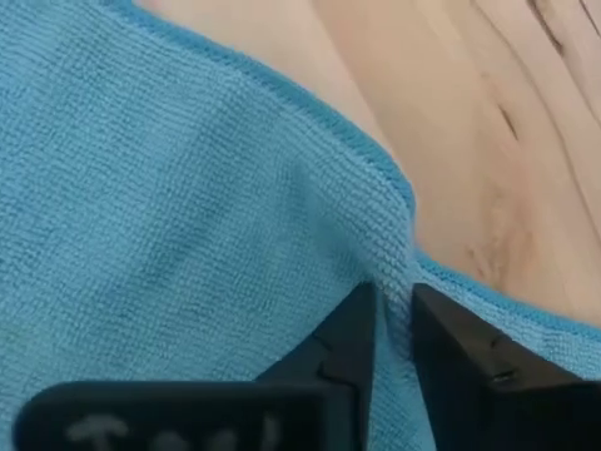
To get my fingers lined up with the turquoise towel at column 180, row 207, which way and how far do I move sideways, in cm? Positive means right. -5.7
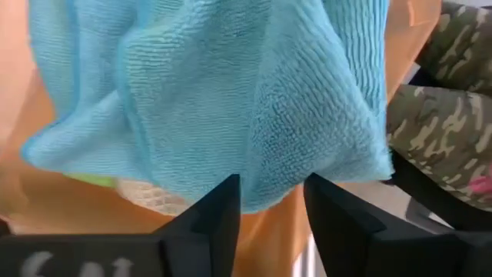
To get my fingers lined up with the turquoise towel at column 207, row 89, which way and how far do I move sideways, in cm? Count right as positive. -2.6
